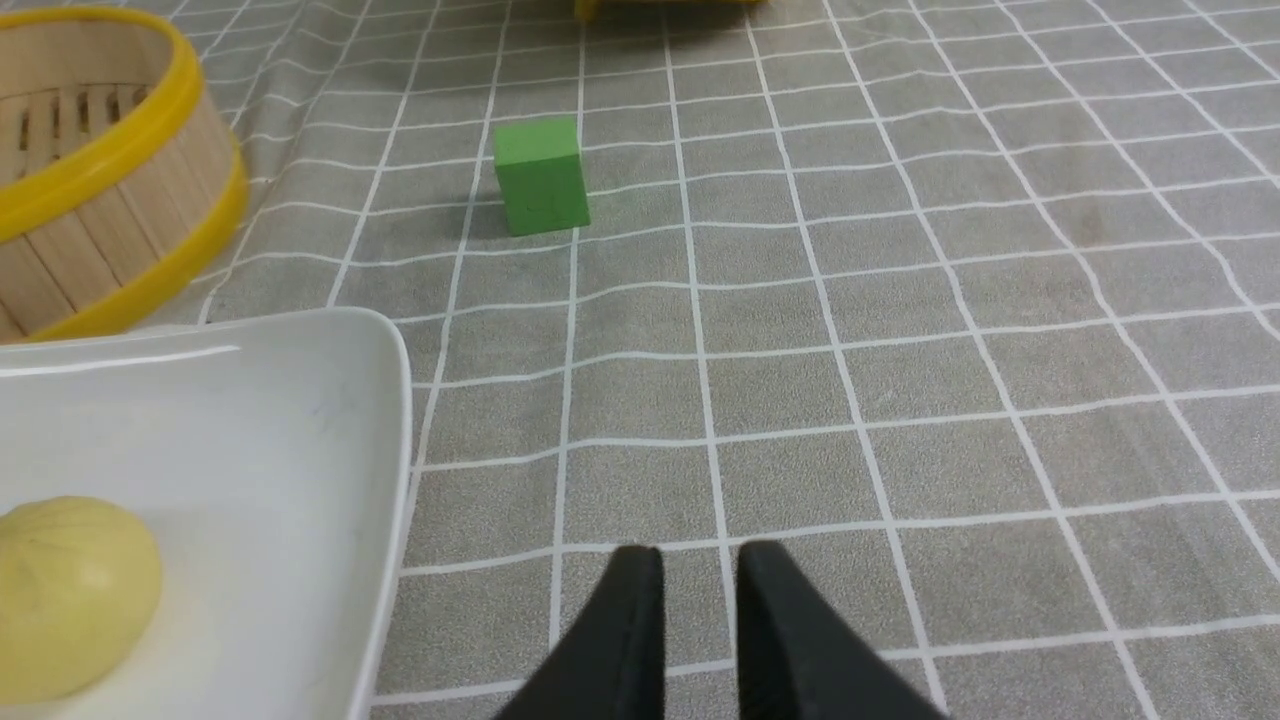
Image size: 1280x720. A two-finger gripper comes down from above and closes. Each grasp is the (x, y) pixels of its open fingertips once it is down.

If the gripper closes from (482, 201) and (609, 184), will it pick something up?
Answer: Yes

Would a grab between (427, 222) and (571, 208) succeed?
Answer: No

